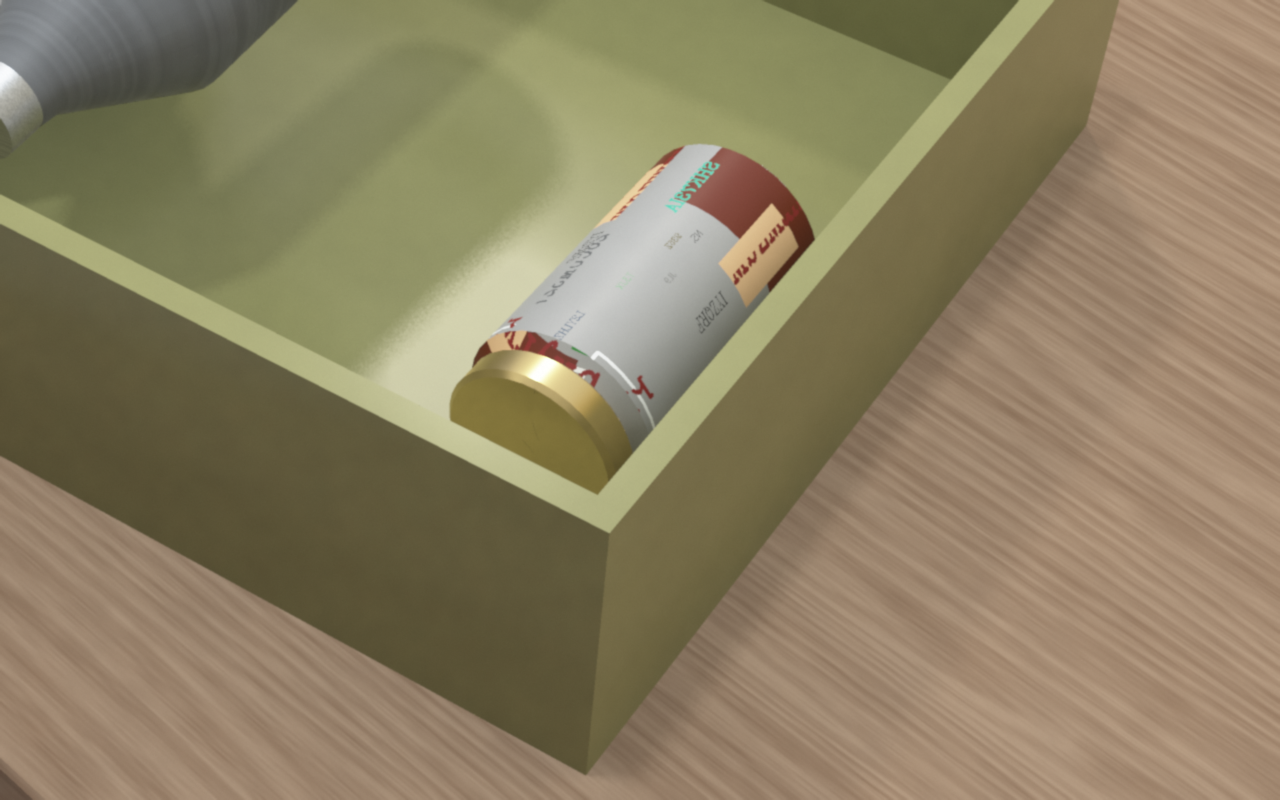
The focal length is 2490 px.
Let me know the depth of the jar at (633,314). Measure in cm.

roughly 84.3 centimeters

What distance is the spot at (894,45) from the camera at? Measure in cm.

roughly 106.4 centimeters

What distance is the spot at (131,456) from the camera at? Measure in cm.

roughly 83.0 centimeters

Need depth of the spot at (653,603) from the camera. Measure in cm.

roughly 78.5 centimeters

depth from camera for the spot at (541,581)
Measure in cm.

roughly 74.8 centimeters

Is it the case that the spot at (434,475) is closer to the camera than the spot at (529,156)? Answer yes or no.

yes

